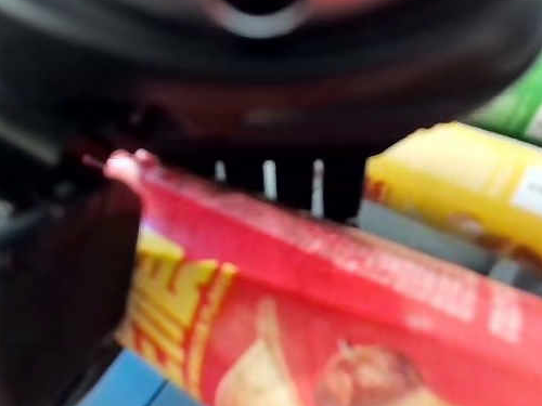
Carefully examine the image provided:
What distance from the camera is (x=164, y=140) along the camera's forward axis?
66 mm

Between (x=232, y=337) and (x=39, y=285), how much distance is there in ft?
0.134

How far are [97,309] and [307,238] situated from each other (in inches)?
2.06

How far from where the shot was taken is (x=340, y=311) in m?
0.071

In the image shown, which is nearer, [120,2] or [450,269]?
[120,2]

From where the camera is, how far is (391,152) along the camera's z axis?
183 millimetres

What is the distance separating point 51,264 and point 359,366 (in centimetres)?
6.4

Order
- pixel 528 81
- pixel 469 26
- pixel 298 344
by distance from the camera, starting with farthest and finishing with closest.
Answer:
pixel 528 81, pixel 298 344, pixel 469 26

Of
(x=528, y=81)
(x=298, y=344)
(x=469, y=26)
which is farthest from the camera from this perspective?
(x=528, y=81)

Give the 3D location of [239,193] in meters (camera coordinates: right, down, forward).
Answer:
(-0.009, -0.003, 0.093)

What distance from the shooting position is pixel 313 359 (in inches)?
2.78

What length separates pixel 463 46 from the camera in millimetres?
50

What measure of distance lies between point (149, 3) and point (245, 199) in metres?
0.051

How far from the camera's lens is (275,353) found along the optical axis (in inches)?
2.89

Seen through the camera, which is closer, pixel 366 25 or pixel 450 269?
pixel 366 25

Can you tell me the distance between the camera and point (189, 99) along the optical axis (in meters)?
0.055

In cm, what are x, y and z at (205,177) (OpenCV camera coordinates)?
(-2.0, -0.8, 10.1)

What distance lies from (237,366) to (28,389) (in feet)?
0.143

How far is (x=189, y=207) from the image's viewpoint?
0.288 ft

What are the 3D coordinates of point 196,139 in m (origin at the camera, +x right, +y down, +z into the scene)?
(-0.015, -0.012, 0.066)

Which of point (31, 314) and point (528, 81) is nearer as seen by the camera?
point (31, 314)

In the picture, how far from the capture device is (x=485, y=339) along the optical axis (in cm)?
6.3

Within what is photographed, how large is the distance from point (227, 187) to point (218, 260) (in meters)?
0.024
